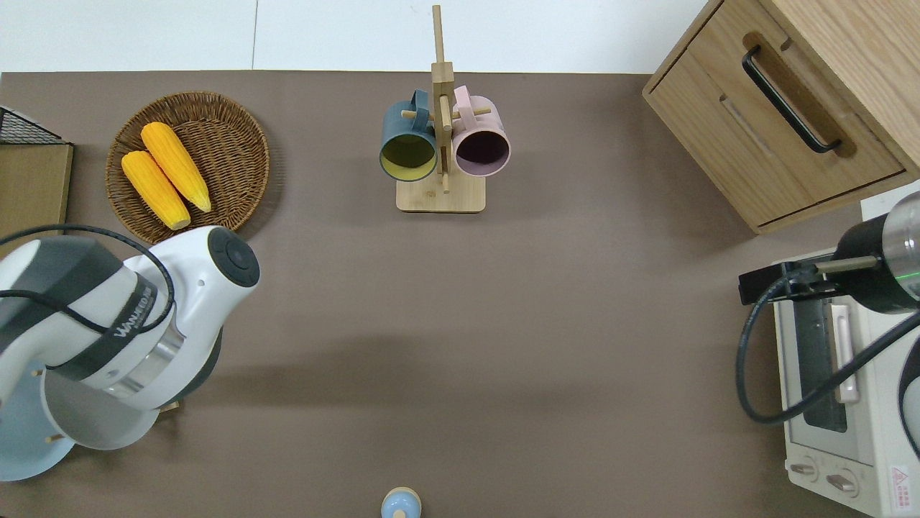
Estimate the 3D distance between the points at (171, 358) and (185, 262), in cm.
8.9
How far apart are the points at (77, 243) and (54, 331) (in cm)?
7.0
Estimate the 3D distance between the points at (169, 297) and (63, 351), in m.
0.094
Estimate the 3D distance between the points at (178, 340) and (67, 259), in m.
0.106
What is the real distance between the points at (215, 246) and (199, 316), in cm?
6.7
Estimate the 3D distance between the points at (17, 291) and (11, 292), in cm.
0.4
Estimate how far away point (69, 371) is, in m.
0.398
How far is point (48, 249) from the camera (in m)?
0.377
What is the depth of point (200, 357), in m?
0.454
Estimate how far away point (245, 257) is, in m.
0.502
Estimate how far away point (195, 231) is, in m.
0.483
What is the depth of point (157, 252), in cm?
48.2
